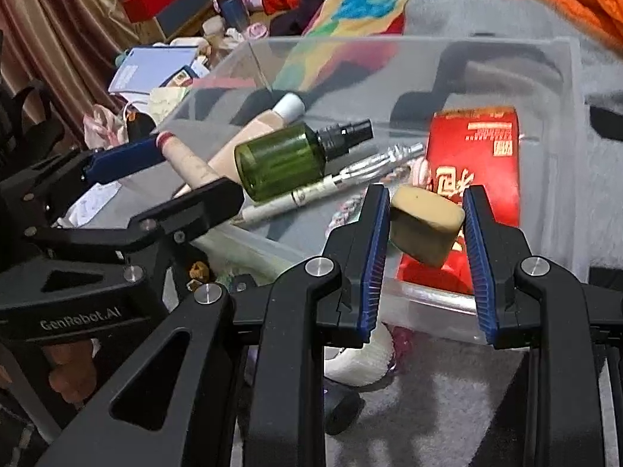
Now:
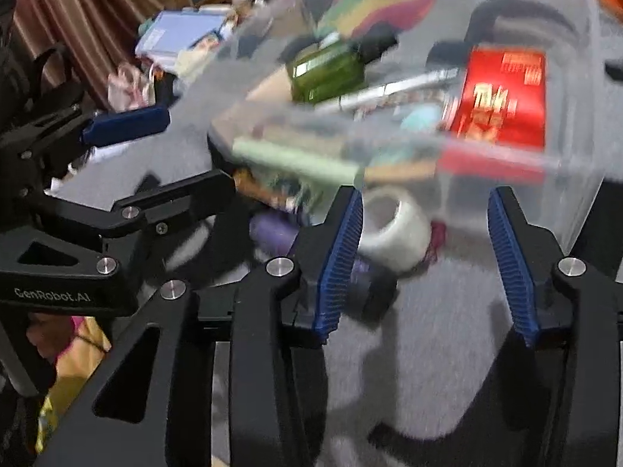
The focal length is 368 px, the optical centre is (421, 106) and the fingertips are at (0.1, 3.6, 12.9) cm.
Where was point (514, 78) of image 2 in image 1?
[482, 148]
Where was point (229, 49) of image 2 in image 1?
[187, 108]
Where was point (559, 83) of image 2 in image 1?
[540, 141]
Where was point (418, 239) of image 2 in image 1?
[378, 359]
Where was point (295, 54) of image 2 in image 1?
[250, 119]
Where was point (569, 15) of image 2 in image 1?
[548, 53]
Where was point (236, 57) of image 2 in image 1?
[194, 118]
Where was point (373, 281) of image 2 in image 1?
[337, 403]
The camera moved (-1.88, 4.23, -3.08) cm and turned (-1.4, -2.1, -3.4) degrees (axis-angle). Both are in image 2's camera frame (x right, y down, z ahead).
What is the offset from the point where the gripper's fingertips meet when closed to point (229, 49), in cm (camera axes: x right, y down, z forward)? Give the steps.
Match in image 1: (187, 108)
Lens distortion: too large to triangulate
Estimated depth ≈ 25.3 cm
Right of the camera ≈ -14.8 cm
Down from the camera ≈ -4.4 cm
Offset = (right, down, depth) − fingertips = (-14.8, -4.4, 25.3) − (0.1, 3.6, 12.9) = (-14.9, -8.0, 12.4) cm
Would closing now pinch that exact spot? no
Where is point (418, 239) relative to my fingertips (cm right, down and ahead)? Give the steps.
Match in image 1: (378, 359)
Lens distortion: too large to triangulate
Estimated depth ≈ 16.7 cm
Right of the camera ≈ -0.1 cm
Down from the camera ≈ 6.3 cm
Offset = (right, down, depth) − fingertips = (-0.1, 6.3, 16.7) − (0.1, 3.6, 12.9) = (-0.2, 2.7, 3.8) cm
Would closing now pinch that exact spot? no
